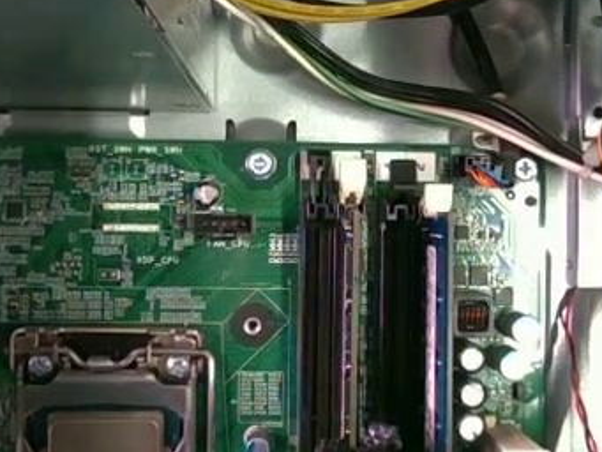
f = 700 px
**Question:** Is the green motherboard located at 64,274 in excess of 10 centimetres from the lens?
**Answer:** Yes

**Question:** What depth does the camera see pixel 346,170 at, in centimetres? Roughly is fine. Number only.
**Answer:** 18

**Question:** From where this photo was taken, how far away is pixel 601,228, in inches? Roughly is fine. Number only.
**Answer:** 8

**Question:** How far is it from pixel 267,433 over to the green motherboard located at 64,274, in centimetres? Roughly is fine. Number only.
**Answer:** 7

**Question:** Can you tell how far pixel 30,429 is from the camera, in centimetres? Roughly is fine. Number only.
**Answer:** 18

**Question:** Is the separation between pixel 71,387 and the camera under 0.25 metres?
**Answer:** Yes

